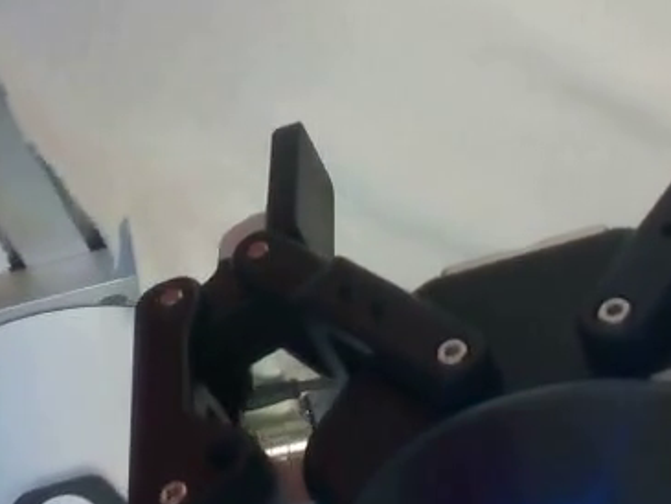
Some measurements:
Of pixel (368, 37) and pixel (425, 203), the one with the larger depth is pixel (425, 203).
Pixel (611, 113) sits 56 centimetres from the camera.
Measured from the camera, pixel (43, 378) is 55 centimetres away.
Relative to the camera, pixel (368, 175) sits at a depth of 55 centimetres.
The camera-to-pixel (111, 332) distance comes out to 56 centimetres.
